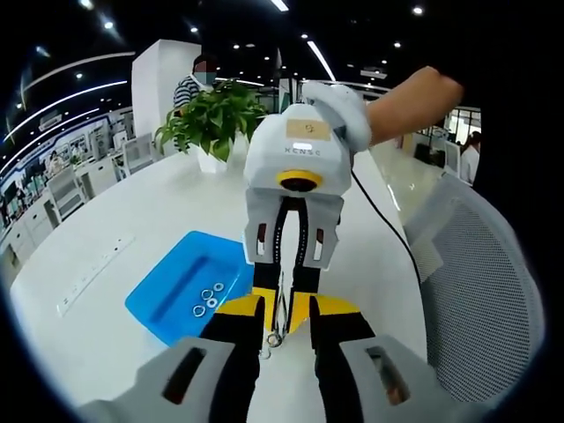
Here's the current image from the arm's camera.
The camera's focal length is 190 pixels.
Query: How far away does pixel (194, 208) sit from the point where this was shot (metres)? A rough figure will do. Number only.
Result: 0.4
Query: I want to know how far pixel (421, 194) is from the camera. In metres, please. A rough figure will do. Number only.
Result: 2.4
Query: What is the Euclidean distance between pixel (164, 218) and pixel (160, 107) (metres)? A rough figure will do. Number only.
Result: 2.9
Query: Range to pixel (312, 149) (metres)? A rough figure will do. Number only.
Result: 0.1
Query: Pixel (312, 149) is how far from pixel (421, 194) (metres)? A rough figure will do. Number only.
Result: 3.2
Query: Pixel (164, 218) vs pixel (418, 159), which is nearer the lens?
Result: pixel (164, 218)
